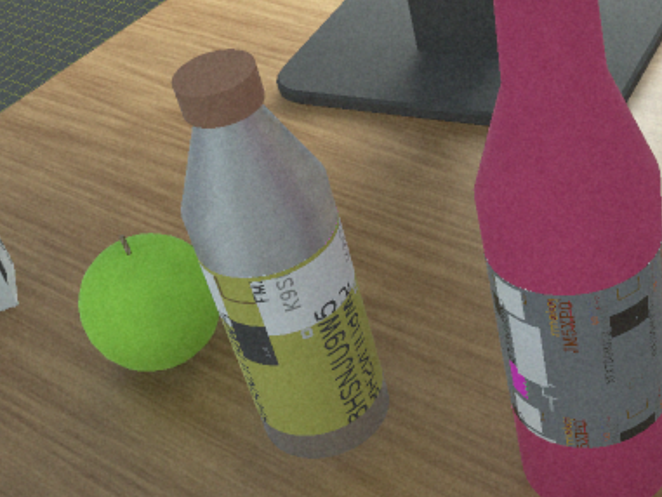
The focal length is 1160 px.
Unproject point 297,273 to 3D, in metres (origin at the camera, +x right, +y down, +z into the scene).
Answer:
(-0.012, 0.009, 0.430)

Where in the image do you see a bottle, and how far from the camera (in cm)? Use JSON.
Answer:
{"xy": [570, 221], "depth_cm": 35.0}

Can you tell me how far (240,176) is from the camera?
1.349 ft

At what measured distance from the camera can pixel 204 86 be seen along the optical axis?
401 mm

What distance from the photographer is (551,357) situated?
388 mm

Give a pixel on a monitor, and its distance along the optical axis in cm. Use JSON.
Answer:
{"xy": [452, 18], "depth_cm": 68.3}

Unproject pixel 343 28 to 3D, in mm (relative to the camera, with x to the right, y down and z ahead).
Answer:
(8, -141, 755)

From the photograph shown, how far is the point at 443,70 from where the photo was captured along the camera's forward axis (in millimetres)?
689

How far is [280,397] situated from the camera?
18.52 inches

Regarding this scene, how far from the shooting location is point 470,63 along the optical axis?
68.9 cm

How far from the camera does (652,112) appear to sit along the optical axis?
0.63 metres

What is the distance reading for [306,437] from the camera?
0.48 metres
